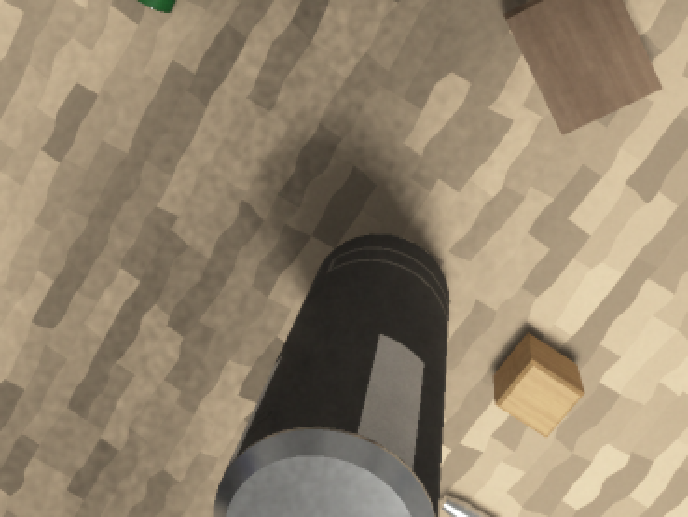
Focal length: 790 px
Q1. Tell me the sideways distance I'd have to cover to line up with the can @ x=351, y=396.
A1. It comes to 0.8 cm to the left.

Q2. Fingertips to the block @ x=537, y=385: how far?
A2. 21.1 cm in a straight line.

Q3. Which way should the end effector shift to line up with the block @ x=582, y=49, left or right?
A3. Right, no doubt.

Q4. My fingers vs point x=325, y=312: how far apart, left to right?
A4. Maybe 1.8 cm to the left.

